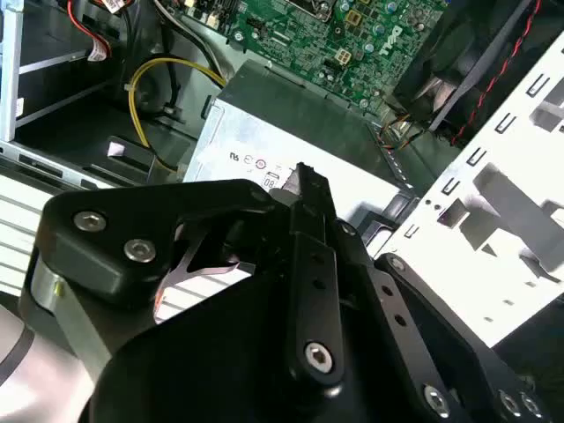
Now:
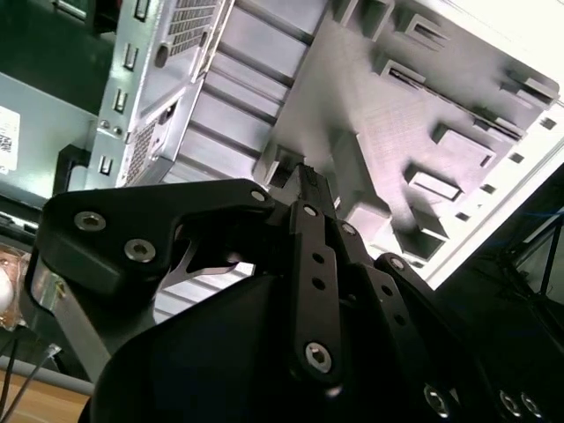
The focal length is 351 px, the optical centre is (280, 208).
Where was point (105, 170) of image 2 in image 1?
[408, 234]
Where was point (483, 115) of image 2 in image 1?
out of view
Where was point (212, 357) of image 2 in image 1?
on the gripper
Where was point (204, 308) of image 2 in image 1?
on the gripper
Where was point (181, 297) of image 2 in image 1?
hidden
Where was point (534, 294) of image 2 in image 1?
out of view
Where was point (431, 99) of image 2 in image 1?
out of view
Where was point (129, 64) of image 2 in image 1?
[472, 161]
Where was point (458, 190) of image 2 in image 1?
out of view
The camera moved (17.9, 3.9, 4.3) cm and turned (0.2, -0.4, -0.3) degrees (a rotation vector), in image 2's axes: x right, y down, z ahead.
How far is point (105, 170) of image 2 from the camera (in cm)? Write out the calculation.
Same point in image 1: (408, 234)
Lens distortion: small
Corrected for the turn = (408, 234) rotated by (-0.2, 0.4, 0.3) degrees = (411, 236)
Disparity in x = 411 - 105 = 306 px
Pixels from centre = 411 - 280 = 131 px
Depth = (focal length * move right - pixels from centre * move ahead) / disparity = (351 * 17.9 - 131 * 4.3) / 306 = (6282.9 - 563.3) / 306 = 5719.6 / 306 = 18.7 cm
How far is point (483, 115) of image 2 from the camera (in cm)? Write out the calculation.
Same point in image 1: out of view, so can't triangulate
Estimated depth: about 31.6 cm
